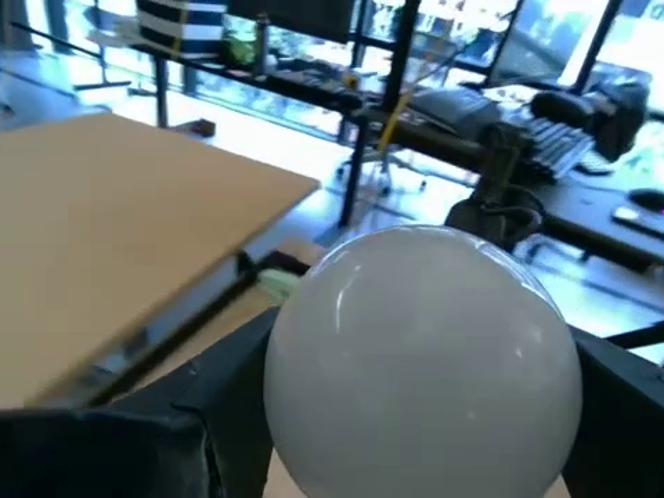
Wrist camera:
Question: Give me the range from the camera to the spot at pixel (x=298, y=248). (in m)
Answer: 1.013

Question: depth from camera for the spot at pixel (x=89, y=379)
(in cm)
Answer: 64.4

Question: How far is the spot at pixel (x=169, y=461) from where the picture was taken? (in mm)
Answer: 53

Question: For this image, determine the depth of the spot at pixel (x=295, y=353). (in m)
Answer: 0.080

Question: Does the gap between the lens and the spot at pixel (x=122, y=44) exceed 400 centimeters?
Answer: no

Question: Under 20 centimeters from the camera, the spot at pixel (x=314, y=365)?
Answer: yes

